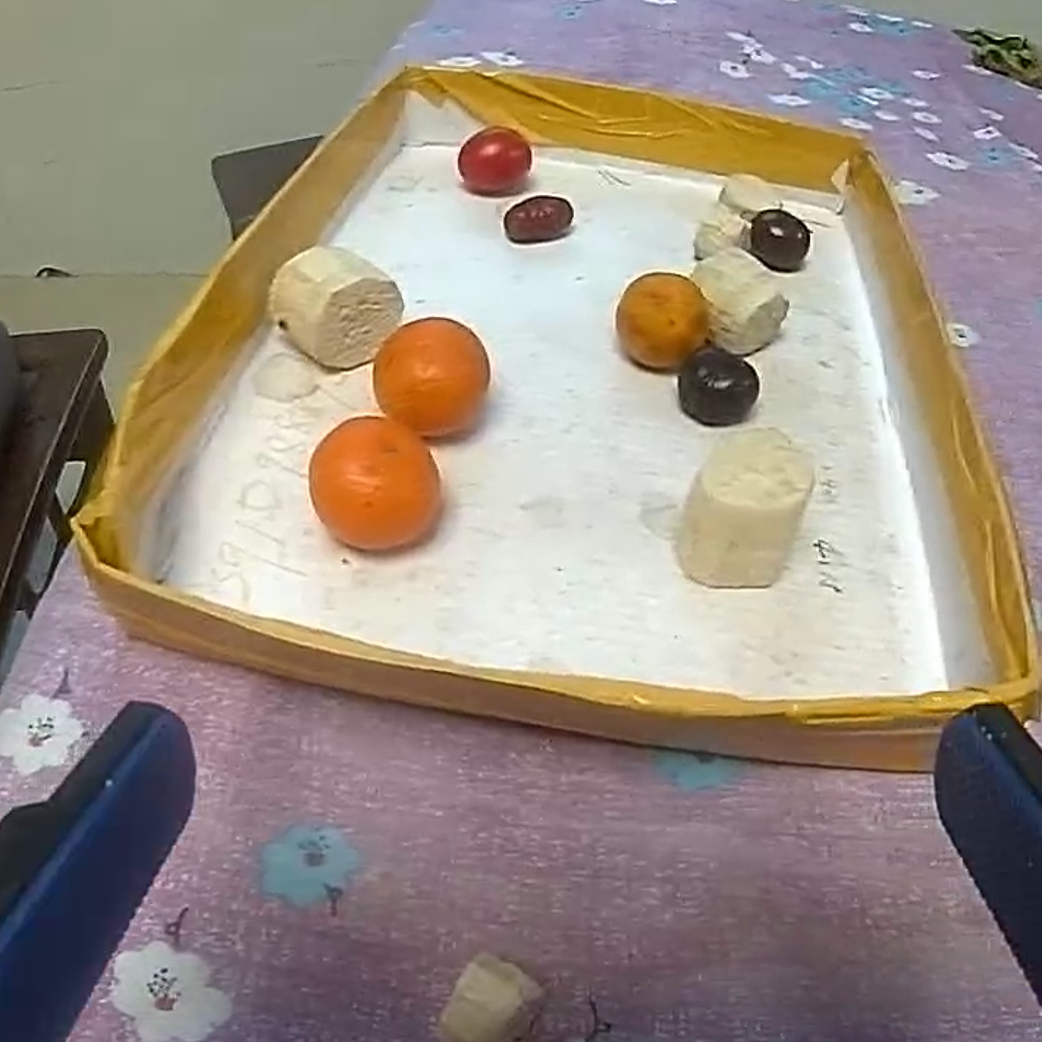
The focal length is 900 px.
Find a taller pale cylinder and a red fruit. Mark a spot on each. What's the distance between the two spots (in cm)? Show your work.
Taller pale cylinder: pixel (743, 505), depth ≈ 22.0 cm
Red fruit: pixel (493, 160), depth ≈ 37.6 cm
Gap in the image plane ≈ 15.7 cm
Depth gap = 37.6 − 22.0 = 15.6 cm
Straight-line distance = √(gap in the image plane² + depth gap²) = √(15.7² + 15.6²) = 22.1 cm
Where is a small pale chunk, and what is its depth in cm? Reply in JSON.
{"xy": [489, 1011], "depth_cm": 14.2}
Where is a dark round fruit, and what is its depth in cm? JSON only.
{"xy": [716, 388], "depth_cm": 28.0}
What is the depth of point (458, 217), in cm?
37.2
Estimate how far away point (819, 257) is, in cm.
38.1
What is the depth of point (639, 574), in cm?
23.9
